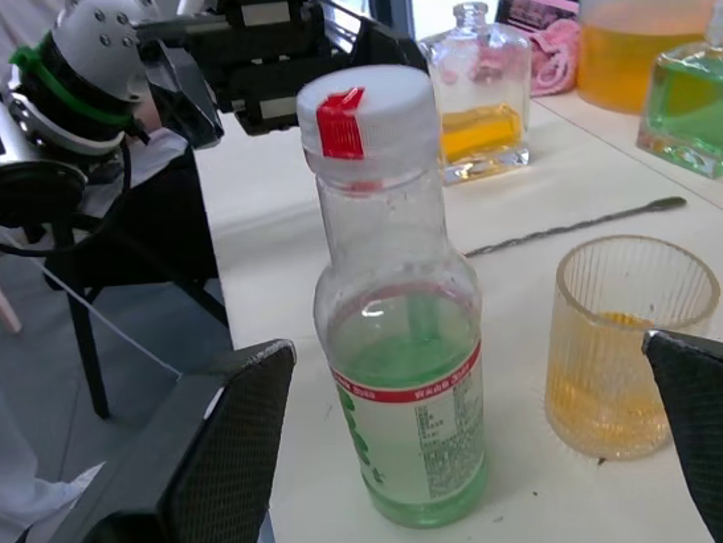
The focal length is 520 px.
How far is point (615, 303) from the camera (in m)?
0.265
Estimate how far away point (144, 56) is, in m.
0.186
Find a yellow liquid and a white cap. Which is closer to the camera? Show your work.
Yellow liquid: pixel (476, 133), depth ~ 46.7 cm
White cap: pixel (382, 133), depth ~ 13.3 cm
Compare the depths: 13.3 < 46.7
Closer to the camera: white cap
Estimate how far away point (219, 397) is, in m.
0.070
